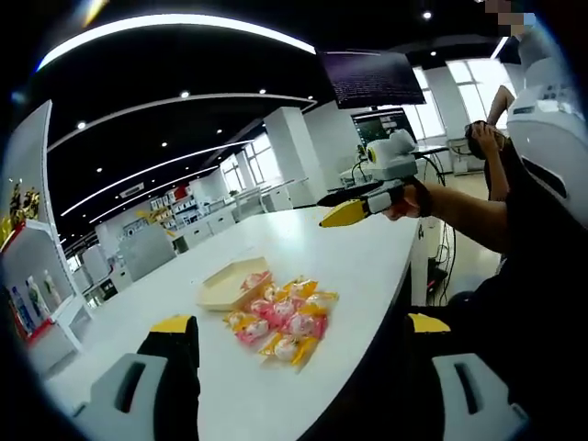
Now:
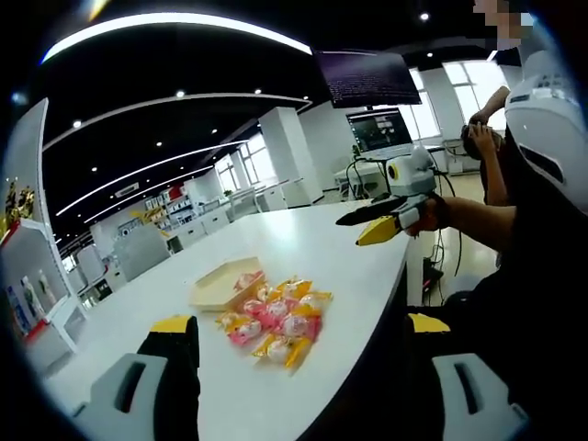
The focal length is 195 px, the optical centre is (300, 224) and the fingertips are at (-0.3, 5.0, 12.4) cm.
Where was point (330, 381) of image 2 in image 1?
[335, 378]
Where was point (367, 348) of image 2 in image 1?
[372, 347]
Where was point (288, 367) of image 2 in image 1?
[294, 364]
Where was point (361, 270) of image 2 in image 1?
[366, 270]
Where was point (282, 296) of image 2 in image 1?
[289, 295]
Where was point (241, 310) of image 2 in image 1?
[248, 309]
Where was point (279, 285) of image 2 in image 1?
[286, 285]
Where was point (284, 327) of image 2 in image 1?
[291, 326]
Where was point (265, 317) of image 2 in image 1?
[273, 316]
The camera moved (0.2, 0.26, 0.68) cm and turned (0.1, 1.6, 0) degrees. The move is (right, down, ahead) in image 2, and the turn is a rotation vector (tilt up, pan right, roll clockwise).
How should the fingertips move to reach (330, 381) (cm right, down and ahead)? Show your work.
In image 1: (335, 378)
Lens distortion: too large to triangulate
Depth by eye ≈ 16.4 cm
Right of the camera ≈ 3.3 cm
Down from the camera ≈ 17.6 cm
Offset = (right, down, depth) - fingertips = (3.3, 17.6, 16.4) - (-0.3, 5.0, 12.4) = (3.6, 12.6, 4.0) cm
If I closed now, would that point be between the fingertips? no
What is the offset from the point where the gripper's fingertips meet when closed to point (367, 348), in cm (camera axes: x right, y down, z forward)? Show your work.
In image 1: (372, 347)
Lens distortion: too large to triangulate
Depth by eye ≈ 19.8 cm
Right of the camera ≈ 8.5 cm
Down from the camera ≈ 15.6 cm
Offset = (right, down, depth) - fingertips = (8.5, 15.6, 19.8) - (-0.3, 5.0, 12.4) = (8.8, 10.6, 7.4) cm
If I closed now, would that point be between the fingertips? no
